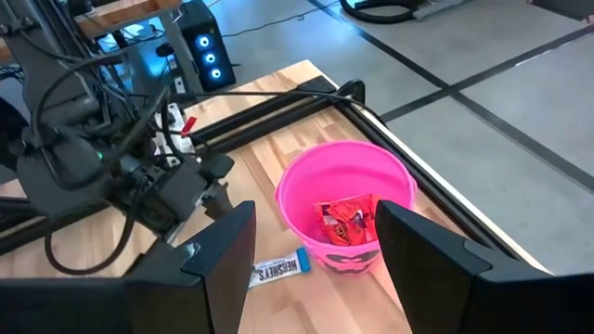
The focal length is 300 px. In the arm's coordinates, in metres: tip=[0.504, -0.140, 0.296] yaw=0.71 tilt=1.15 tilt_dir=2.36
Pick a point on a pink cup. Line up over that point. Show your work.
Pink cup: pixel (320, 174)
Spot straight below the gripper: below the picture
Offset right in the picture ~ -0.015 m
Offset up in the picture ~ 0.212 m
Picture right, in the arm's axes = (cos(yaw), sin(yaw)) = (cos(0.71), sin(0.71)) = (0.758, 0.652)
Picture up, in the arm's axes = (-sin(yaw), cos(yaw)) = (-0.652, 0.758)
Move = offset right * picture right + offset up * picture up = -0.015 * (0.758, 0.652) + 0.212 * (-0.652, 0.758) = (-0.150, 0.151) m
Goal = tip + move = (0.504, -0.140) + (-0.150, 0.151) = (0.354, 0.011) m
Length of the move = sqrt((-0.150)**2 + 0.151**2) = 0.213 m
Lined up before moving (within 0.02 m)? 0.213 >= 0.02, so no
